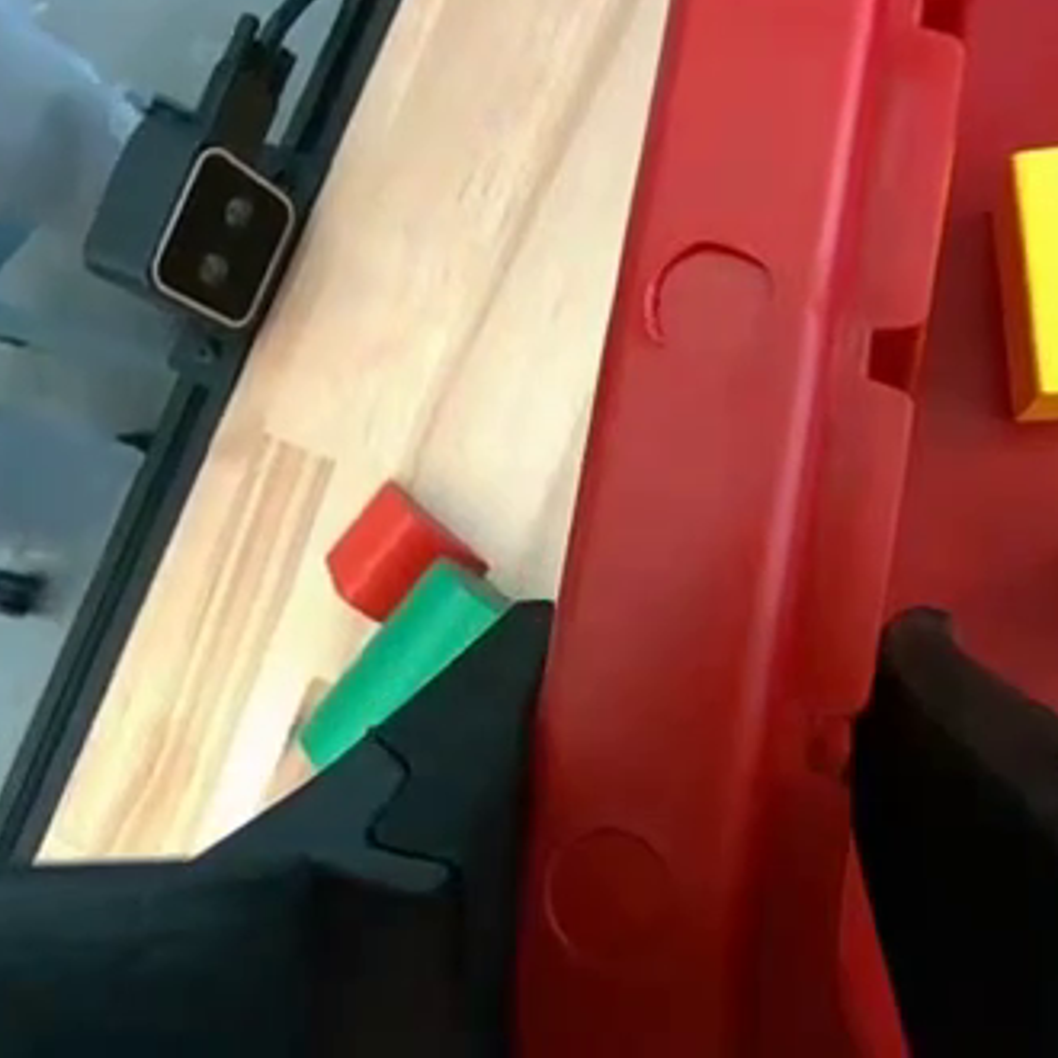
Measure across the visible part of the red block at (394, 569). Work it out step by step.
Real size ≈ 3.2 cm
Edge pixels: (358, 610), (438, 522)
Size in the image = √((438 − 358)² + (610 − 522)²) = 119 px
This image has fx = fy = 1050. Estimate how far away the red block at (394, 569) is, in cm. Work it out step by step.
Depth = focal length × real size ÷ size in the image = 1050 × 3.2 ÷ 119 = 28.2 cm
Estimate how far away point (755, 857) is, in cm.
7.6
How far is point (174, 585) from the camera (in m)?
0.32
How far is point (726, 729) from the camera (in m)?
0.08
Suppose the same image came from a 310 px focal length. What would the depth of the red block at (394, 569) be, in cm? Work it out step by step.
Depth = focal length × real size ÷ size in the image = 310 × 3.2 ÷ 119 = 8.3 cm
